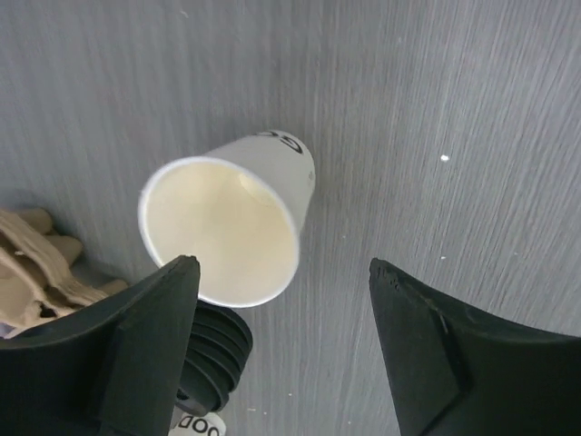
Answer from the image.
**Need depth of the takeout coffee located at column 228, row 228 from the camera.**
About 8.9 inches

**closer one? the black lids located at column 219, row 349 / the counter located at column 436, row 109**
The counter

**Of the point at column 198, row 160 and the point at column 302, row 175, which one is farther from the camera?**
The point at column 302, row 175

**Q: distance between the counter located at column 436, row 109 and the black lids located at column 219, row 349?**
About 10.7 inches

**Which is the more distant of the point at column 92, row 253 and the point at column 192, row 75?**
The point at column 92, row 253

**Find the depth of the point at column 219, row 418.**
About 18.0 inches

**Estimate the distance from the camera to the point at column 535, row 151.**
About 8.9 inches

